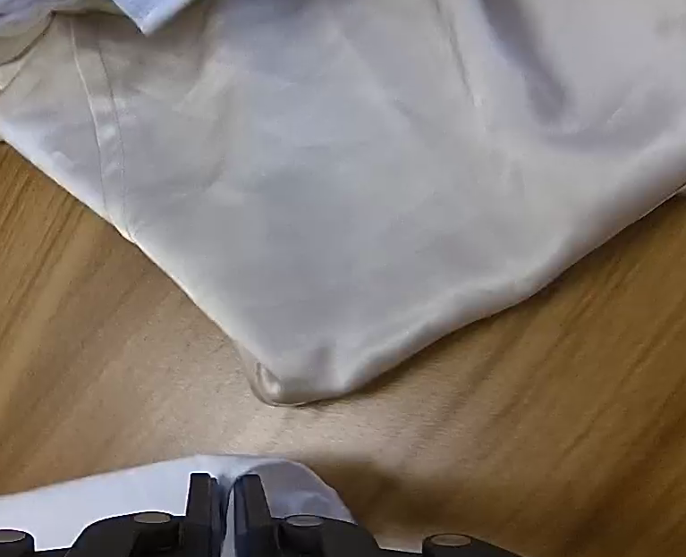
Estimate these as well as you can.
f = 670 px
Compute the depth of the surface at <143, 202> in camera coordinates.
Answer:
Around 0.230 metres.
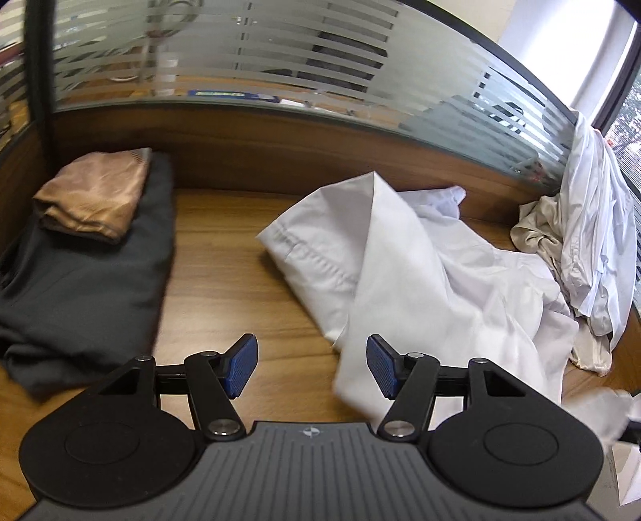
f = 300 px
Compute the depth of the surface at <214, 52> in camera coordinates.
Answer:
Around 0.281 metres.
